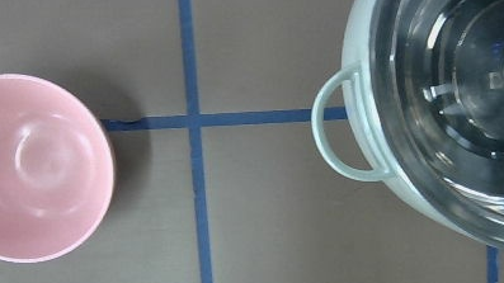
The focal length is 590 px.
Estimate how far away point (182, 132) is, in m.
0.470
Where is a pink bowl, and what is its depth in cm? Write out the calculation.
Location: (17, 155)
Endpoints: (18, 75), (18, 262)
Size in pixels = 262 - 75 = 187 px
Actual size ~ 13.3 cm
Distance = focal length * actual size / size in pixels = 590 * 13.3 / 187 = 42.0 cm
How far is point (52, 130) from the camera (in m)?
0.457
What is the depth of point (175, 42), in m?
0.459
